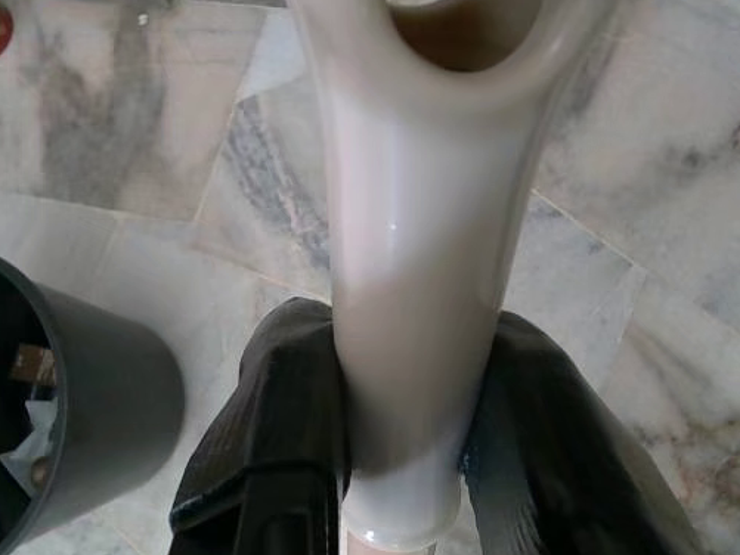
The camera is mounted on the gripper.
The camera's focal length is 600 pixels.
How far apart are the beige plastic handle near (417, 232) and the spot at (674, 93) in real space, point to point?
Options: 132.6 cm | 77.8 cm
77.8 cm
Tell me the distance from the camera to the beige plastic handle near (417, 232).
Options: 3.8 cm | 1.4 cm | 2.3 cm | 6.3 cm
6.3 cm
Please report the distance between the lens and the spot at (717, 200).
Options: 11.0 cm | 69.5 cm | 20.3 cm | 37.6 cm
69.5 cm
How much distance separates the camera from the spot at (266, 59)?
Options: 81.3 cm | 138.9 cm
81.3 cm
